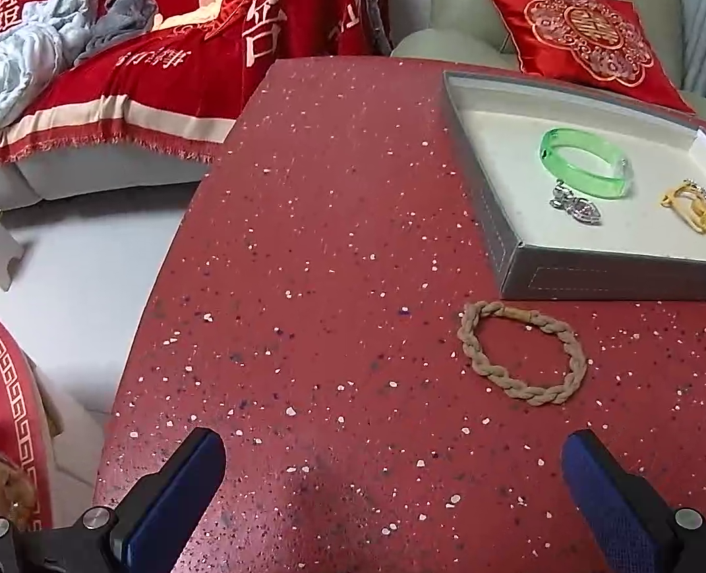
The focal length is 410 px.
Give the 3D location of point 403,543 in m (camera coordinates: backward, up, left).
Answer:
(-0.121, -0.090, -0.016)

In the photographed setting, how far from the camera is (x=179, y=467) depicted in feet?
0.283

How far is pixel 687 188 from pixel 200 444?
36.3cm

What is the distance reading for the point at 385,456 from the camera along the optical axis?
14.3 cm

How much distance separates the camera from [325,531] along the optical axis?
0.126m

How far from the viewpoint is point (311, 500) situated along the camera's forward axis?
13.3 centimetres

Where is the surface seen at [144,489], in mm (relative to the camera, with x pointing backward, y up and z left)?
(-76, -45, 49)

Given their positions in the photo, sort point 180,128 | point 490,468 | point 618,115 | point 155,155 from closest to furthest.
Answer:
1. point 490,468
2. point 618,115
3. point 180,128
4. point 155,155

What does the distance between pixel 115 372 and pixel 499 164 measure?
2.816 feet

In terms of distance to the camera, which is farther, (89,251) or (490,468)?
(89,251)

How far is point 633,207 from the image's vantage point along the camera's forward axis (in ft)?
0.764

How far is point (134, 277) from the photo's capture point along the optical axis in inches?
37.16

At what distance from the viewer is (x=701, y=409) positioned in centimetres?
14.0

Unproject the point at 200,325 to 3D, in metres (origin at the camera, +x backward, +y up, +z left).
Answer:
(-0.185, -0.017, 0.073)

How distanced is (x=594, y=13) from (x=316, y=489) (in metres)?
1.027

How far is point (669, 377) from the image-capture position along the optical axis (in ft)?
0.505

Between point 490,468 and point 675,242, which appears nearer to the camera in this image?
point 490,468

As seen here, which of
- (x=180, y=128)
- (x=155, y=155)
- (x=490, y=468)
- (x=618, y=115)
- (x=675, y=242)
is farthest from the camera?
(x=155, y=155)

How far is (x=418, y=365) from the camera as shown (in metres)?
0.167

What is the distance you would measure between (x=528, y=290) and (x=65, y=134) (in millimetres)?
1052

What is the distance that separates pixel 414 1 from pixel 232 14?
0.819m

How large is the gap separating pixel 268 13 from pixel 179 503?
747 mm

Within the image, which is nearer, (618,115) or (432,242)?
(432,242)
